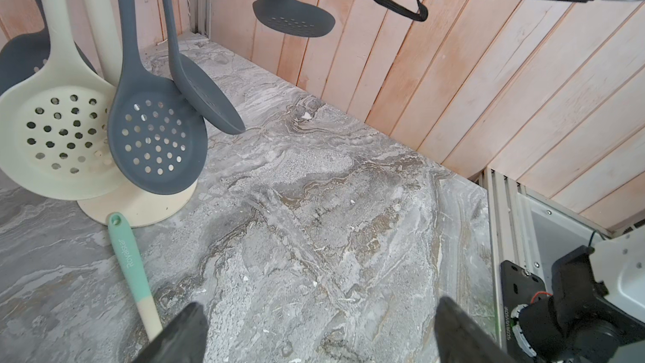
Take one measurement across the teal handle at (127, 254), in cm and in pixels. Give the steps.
Actual size ≈ 10.3 cm
Endpoints: (113, 212), (143, 298)
Size in pixels = √((143 - 113)² + (298 - 212)²) = 91 px
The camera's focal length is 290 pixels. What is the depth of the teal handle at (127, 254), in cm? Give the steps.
Depth = focal length × actual size / size in pixels = 290 × 10.3 / 91 = 32.8 cm
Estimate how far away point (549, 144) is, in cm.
56.2
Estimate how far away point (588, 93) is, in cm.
49.2
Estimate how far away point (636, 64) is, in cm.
44.9
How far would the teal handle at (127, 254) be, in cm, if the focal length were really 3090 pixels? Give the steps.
Depth = focal length × actual size / size in pixels = 3090 × 10.3 / 91 = 349.7 cm
